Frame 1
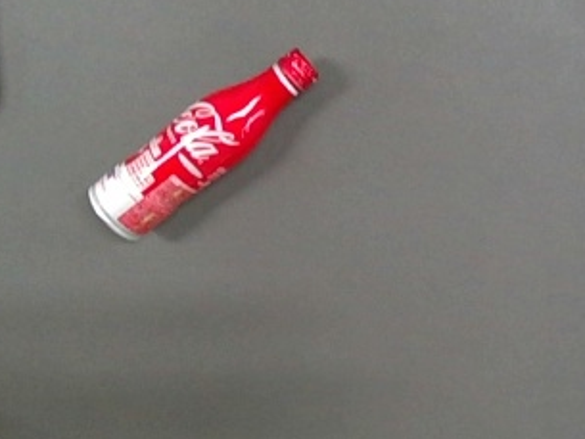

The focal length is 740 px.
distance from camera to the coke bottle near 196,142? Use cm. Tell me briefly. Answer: Its depth is about 52.5 cm.
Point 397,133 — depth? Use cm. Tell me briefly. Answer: Around 56.2 cm.
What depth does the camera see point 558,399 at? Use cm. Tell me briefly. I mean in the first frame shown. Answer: 57.6 cm, roughly.
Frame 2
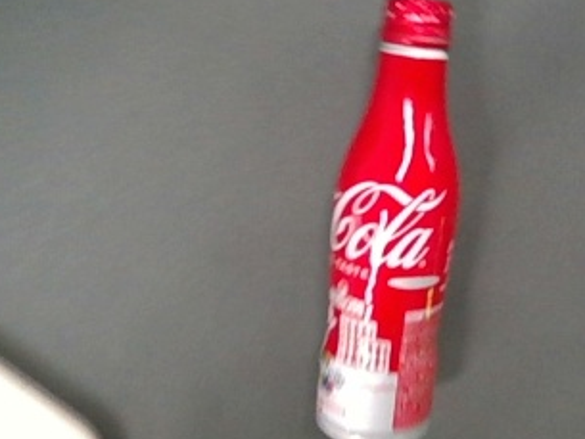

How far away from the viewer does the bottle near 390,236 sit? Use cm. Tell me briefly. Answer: The camera is 27.4 cm from the bottle near 390,236.
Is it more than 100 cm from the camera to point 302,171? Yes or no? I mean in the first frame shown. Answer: No
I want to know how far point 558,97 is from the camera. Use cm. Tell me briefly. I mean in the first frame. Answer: That's 53.9 cm.
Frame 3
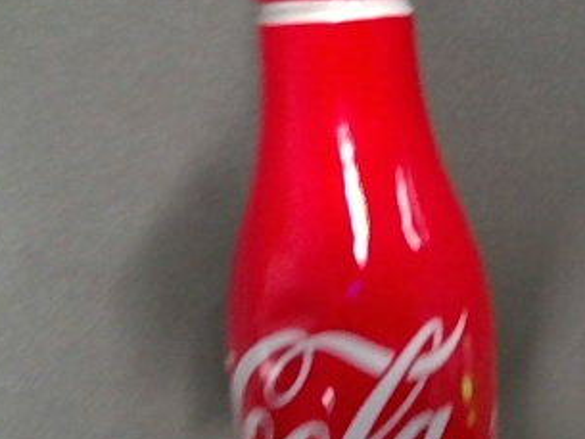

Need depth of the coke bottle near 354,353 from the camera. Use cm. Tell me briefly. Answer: I'd say 10.8 cm.
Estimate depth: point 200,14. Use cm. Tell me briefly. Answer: Roughly 15.0 cm.
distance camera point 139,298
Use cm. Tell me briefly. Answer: I'd say 16.3 cm.
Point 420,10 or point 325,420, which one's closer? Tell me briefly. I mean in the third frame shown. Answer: That would be point 325,420.
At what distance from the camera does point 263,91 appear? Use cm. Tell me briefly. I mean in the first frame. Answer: Estimated at 52.7 cm.
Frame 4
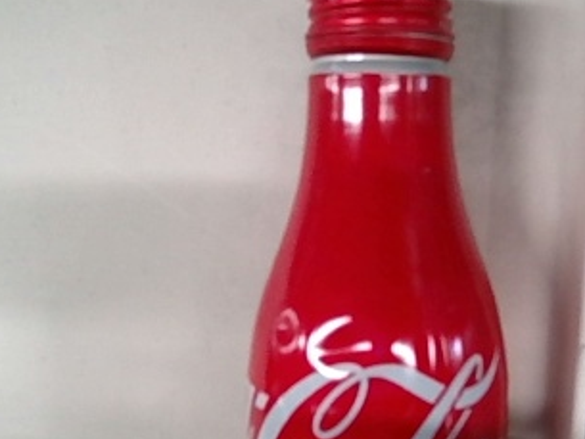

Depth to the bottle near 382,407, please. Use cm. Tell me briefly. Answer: The bottle near 382,407 sits about 13.0 cm away.
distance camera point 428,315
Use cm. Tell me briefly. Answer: About 13.2 cm from the camera.
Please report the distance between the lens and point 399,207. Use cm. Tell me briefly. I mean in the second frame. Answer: Roughly 27.2 cm.
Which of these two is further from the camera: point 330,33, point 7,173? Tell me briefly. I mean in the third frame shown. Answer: Point 7,173 is farther.
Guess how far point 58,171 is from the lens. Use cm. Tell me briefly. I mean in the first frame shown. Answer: Around 60.5 cm.
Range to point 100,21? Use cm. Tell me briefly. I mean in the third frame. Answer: Depth: 15.0 cm.
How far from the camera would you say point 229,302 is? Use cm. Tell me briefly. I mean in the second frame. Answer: About 34.7 cm from the camera.
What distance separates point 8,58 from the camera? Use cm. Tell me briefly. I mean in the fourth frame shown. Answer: 20.9 cm from the camera.
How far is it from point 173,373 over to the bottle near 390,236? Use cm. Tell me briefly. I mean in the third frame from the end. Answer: They're about 14.1 cm apart.
